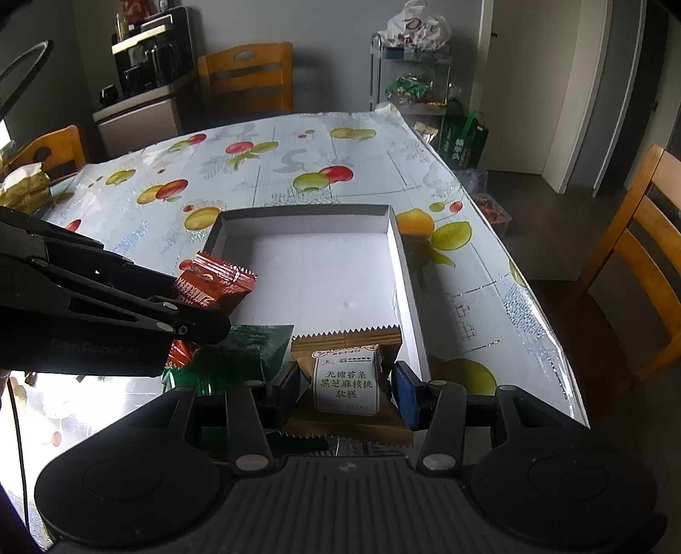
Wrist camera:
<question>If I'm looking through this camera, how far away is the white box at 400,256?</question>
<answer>about 29.7 centimetres</answer>
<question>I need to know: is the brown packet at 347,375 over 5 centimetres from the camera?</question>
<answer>yes</answer>
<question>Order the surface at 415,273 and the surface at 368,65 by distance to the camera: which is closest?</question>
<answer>the surface at 415,273</answer>
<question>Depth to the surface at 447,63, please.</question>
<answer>about 105.0 centimetres</answer>
